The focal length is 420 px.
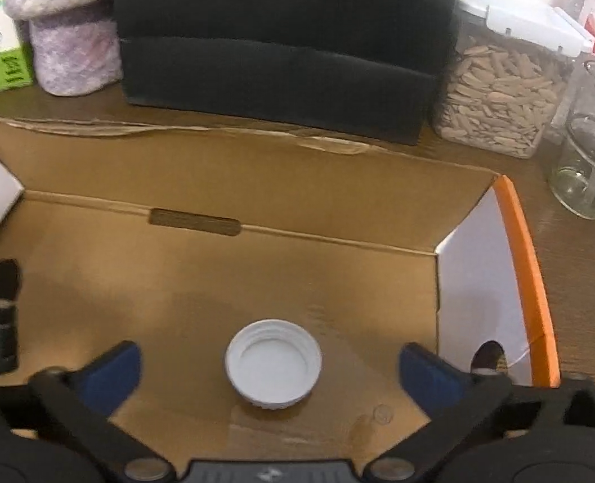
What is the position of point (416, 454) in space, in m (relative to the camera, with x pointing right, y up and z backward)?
(0.020, -0.035, -0.061)

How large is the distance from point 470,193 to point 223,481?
0.638 ft

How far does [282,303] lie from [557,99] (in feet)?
0.877

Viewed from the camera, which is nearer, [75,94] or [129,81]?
[129,81]

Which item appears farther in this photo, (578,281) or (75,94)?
(75,94)

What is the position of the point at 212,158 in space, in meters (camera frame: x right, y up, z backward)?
(-0.045, 0.044, -0.217)

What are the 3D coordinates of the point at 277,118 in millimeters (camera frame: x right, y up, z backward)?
(-16, 102, -337)

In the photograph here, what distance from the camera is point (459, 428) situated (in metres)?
0.067

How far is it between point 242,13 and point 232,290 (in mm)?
203

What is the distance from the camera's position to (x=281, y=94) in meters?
0.321

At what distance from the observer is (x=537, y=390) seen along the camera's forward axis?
81 mm

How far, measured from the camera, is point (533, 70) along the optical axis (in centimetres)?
26.2

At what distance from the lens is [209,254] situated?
24.0 centimetres

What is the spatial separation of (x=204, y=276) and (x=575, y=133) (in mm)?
302

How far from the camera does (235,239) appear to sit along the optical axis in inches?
9.73

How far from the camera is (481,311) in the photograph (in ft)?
0.598

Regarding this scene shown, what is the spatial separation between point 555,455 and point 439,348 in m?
0.159

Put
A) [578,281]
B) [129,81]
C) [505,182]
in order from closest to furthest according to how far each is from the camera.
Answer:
[505,182] → [578,281] → [129,81]

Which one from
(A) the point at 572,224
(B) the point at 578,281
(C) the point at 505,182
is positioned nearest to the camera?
(C) the point at 505,182

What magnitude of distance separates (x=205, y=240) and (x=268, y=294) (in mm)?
53

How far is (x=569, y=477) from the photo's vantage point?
47mm

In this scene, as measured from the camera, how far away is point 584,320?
0.741ft

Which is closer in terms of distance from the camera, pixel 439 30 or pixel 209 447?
pixel 209 447
